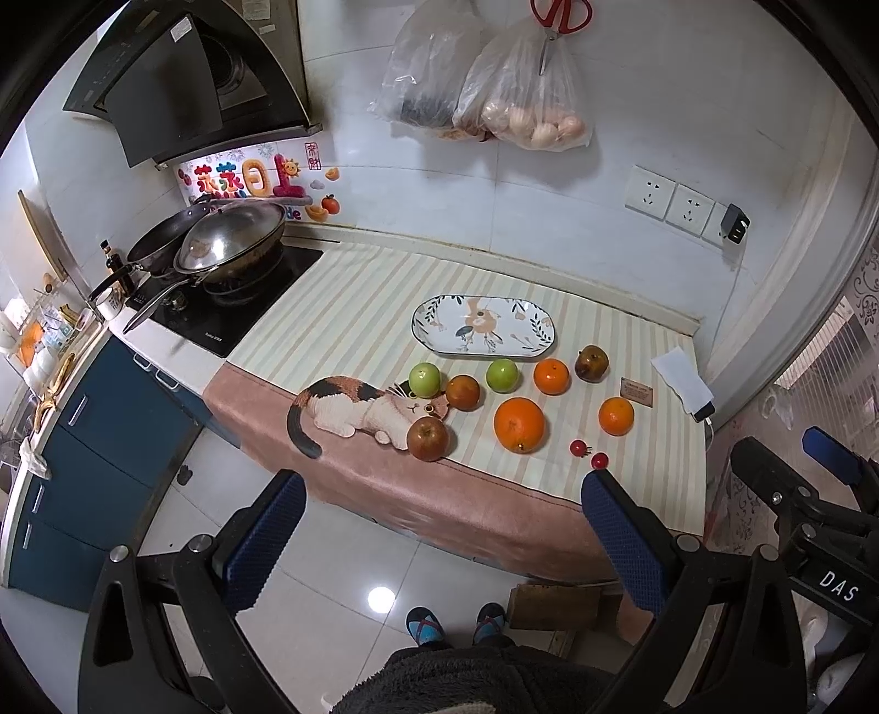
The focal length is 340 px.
- Which would use up less space in a suitcase: the plate seen at (477, 325) or the brown apple seen at (428, 435)?
- the brown apple
- After setting the jaws for the brown apple seen at (428, 435) and then reaching for the plate seen at (477, 325), is the jaw gap too narrow or too wide?
- too narrow
